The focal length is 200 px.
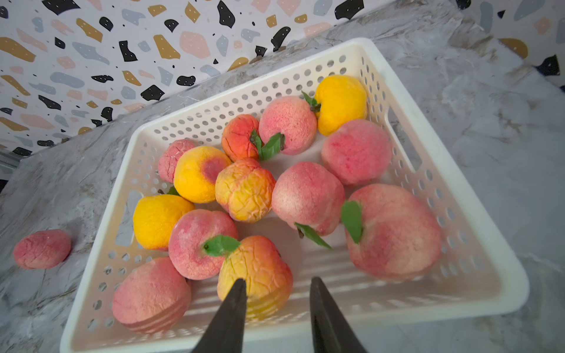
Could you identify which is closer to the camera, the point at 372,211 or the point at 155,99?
the point at 372,211

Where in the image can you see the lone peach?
(41, 249)

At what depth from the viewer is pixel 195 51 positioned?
444 mm

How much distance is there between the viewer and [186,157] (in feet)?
0.82

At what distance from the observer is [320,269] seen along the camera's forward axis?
0.687ft

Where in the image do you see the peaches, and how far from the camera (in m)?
[307, 195], 0.176 m

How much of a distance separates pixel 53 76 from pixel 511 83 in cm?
83.2

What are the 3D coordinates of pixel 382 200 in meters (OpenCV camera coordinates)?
(0.082, 0.018, 0.156)

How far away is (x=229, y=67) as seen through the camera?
480 millimetres

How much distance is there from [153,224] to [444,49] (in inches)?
17.73

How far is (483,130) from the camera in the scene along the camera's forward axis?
22.1 cm

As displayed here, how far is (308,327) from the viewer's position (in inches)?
5.08

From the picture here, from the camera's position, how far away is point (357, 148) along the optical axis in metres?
0.19

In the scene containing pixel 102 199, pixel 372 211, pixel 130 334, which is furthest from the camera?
pixel 102 199

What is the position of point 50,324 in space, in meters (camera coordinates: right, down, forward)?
(-0.331, 0.202, 0.288)

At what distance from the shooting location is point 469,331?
158 mm

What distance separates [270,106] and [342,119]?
0.09 meters

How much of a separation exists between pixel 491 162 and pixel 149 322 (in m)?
0.37

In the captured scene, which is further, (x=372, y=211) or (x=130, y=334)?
(x=130, y=334)
